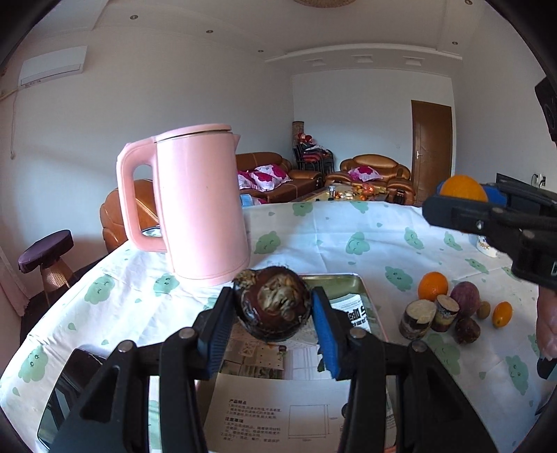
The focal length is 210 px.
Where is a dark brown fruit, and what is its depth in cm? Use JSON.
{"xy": [273, 308], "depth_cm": 9.9}
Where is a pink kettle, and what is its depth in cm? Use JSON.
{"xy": [198, 205], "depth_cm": 26.6}
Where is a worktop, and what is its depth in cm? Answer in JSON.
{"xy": [313, 237], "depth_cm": 41.1}
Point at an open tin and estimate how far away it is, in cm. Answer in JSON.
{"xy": [358, 282], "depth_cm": 22.8}
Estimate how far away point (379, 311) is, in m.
0.233
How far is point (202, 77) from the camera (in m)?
2.228
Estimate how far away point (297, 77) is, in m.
3.802
